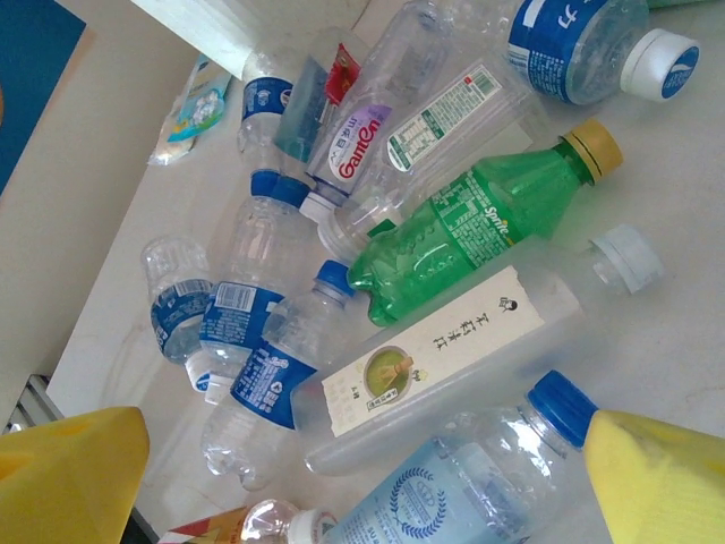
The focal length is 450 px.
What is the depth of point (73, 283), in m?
0.654
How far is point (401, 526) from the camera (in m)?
0.201
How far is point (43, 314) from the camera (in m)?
0.634
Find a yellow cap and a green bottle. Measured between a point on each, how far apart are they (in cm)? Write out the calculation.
Yellow cap: at (593, 142), depth ≈ 22.3 cm
Green bottle: at (514, 197), depth ≈ 22.7 cm
Difference in the image plane ≈ 4.7 cm
Depth difference = 22.7 - 22.3 = 0.4 cm
Total distance = √(difference in the image plane² + depth difference²) = √(4.7² + 0.4²) = 4.7 cm
